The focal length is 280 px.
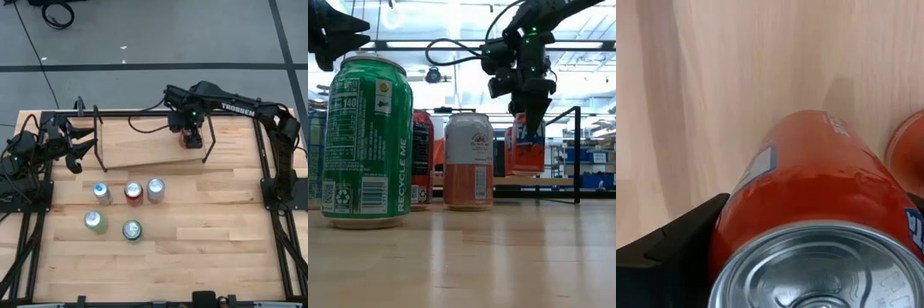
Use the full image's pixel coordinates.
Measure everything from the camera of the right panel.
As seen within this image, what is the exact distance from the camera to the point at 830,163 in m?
0.081

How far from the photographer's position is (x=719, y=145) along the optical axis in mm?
182

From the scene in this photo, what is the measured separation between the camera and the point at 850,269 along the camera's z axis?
0.068m

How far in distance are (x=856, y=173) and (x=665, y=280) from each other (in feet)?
0.178

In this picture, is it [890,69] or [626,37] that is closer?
[890,69]

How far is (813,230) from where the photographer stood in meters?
0.065

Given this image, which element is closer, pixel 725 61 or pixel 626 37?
pixel 725 61

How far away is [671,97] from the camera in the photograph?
0.219m

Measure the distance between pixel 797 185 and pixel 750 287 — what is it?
2.8cm

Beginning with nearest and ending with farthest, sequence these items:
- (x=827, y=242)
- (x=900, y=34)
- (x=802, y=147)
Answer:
1. (x=827, y=242)
2. (x=802, y=147)
3. (x=900, y=34)

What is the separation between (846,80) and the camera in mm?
168

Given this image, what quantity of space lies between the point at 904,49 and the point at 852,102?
0.044m

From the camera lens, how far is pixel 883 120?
0.173 metres

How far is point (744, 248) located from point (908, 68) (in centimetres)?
15.4

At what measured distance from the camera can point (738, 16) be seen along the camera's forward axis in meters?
0.161

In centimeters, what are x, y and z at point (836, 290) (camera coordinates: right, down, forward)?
(1.7, 3.5, 7.0)

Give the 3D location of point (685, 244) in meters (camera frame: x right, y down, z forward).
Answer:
(-0.021, 0.023, 0.071)
